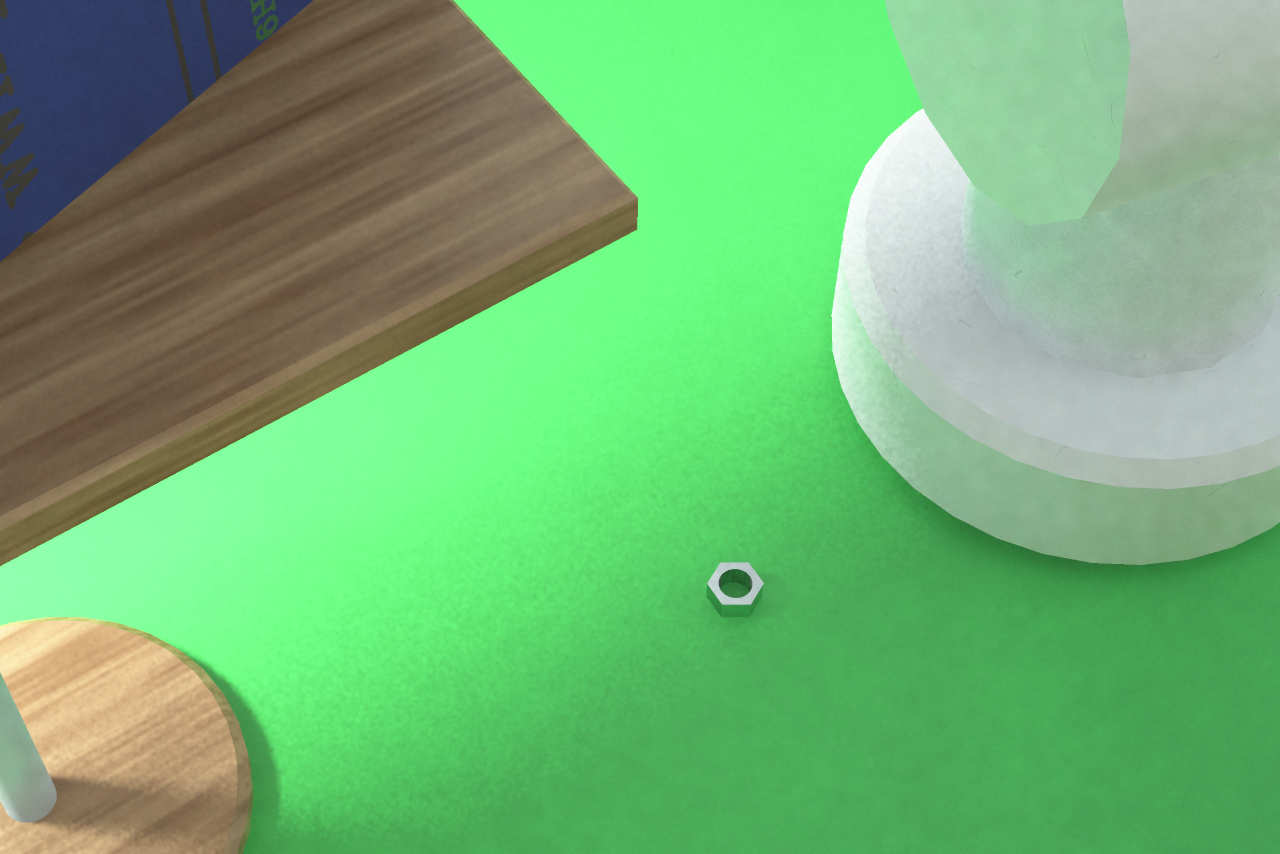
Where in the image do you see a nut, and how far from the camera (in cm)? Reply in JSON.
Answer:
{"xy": [737, 576], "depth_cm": 41.6}

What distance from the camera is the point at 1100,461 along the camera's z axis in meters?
0.40

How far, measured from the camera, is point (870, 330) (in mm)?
416

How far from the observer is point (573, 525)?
0.43 meters

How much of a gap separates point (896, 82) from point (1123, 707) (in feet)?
0.55

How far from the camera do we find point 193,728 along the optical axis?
1.276 ft

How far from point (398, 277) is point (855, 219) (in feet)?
0.64

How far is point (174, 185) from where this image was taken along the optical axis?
258 millimetres

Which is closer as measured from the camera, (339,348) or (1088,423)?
(339,348)

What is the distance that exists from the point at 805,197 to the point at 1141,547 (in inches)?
4.60

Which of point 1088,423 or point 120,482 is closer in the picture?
point 120,482

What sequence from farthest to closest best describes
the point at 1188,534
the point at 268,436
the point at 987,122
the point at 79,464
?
1. the point at 268,436
2. the point at 1188,534
3. the point at 987,122
4. the point at 79,464

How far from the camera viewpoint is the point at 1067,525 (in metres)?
0.41

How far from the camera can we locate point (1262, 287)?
1.294 ft

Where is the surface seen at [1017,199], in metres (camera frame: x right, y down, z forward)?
(0.064, -0.038, 0.357)

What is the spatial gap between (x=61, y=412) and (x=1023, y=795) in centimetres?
21.8

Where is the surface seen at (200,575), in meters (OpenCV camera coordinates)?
(-0.087, 0.029, 0.417)

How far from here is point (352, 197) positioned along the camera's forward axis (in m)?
0.26
